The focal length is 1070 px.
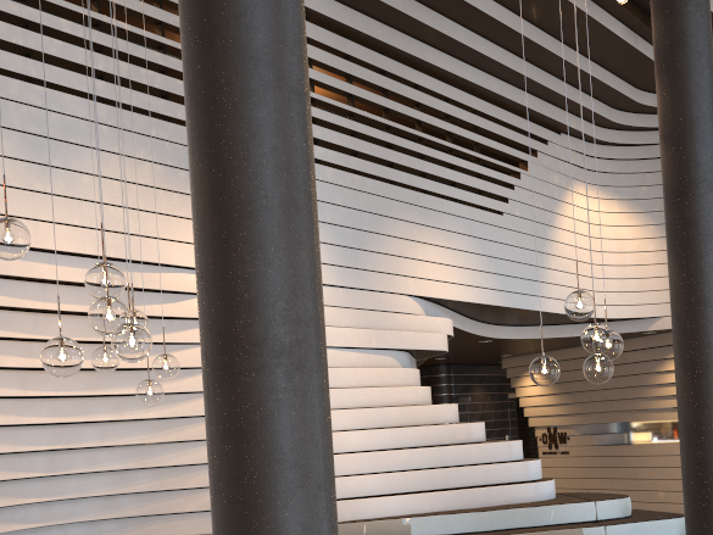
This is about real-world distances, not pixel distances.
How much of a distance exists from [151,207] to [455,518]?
329 centimetres

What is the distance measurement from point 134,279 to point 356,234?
2.73 meters

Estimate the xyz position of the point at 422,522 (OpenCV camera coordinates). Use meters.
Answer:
(0.51, 1.99, 8.25)

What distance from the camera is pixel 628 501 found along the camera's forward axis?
28.7ft

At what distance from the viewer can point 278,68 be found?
3.23m

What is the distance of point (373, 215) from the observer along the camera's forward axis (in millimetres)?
10066

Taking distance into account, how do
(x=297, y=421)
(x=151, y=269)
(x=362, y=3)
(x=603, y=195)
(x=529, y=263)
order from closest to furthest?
(x=297, y=421) < (x=151, y=269) < (x=362, y=3) < (x=529, y=263) < (x=603, y=195)

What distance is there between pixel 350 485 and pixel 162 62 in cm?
346

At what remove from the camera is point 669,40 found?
23.1 ft

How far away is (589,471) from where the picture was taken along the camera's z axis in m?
17.3

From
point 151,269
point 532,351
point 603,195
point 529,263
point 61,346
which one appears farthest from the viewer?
point 532,351

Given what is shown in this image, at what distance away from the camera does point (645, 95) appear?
46.7 feet

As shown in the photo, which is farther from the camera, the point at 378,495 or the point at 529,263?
the point at 529,263

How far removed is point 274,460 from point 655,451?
1401 cm

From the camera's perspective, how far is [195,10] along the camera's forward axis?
326 centimetres

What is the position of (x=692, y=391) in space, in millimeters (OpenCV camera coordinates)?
(2138, 781, 6694)

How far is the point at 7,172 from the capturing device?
680cm

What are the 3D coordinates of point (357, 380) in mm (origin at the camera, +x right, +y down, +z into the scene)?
(10, 977, 9254)

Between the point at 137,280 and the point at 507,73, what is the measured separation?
19.6 ft

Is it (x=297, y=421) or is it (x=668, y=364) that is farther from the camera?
(x=668, y=364)

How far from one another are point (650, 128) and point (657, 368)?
3492 millimetres

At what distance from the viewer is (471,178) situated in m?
11.7
